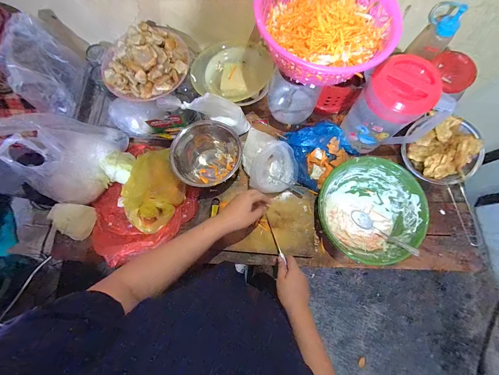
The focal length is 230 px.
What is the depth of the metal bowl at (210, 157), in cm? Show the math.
Edge pixels: (169, 153), (242, 153)
Real size ~ 18.6 cm
Size in pixels = 242 - 169 = 73 px
Distance = focal length * real size / size in pixels = 230 * 18.6 / 73 = 58.6 cm
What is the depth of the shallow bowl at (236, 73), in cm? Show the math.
Edge pixels: (189, 73), (272, 73)
Real size ~ 23.2 cm
Size in pixels = 272 - 189 = 83 px
Distance = focal length * real size / size in pixels = 230 * 23.2 / 83 = 64.3 cm
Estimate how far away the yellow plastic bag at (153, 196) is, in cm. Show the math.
Edge pixels: (153, 150), (153, 233)
Real size ~ 20.7 cm
Size in pixels = 233 - 150 = 83 px
Distance = focal length * real size / size in pixels = 230 * 20.7 / 83 = 57.4 cm
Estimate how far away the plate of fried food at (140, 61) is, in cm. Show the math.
Edge pixels: (101, 61), (190, 61)
Real size ~ 21.6 cm
Size in pixels = 190 - 101 = 89 px
Distance = focal length * real size / size in pixels = 230 * 21.6 / 89 = 55.8 cm
